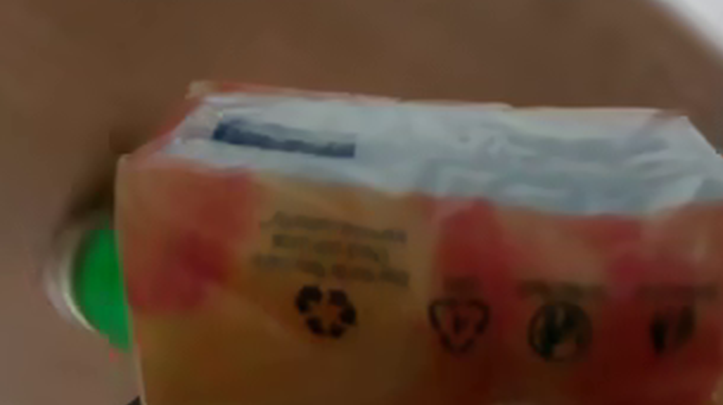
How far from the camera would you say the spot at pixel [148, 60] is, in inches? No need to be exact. 19in or so.
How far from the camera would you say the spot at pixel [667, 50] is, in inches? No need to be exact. 29in or so.
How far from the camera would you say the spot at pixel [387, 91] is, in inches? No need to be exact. 22in or so.
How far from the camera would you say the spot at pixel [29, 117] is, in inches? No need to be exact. 17in or so.
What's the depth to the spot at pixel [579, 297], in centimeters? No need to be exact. 6cm from the camera.
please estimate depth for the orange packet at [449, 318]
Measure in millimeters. Looks like 63mm.
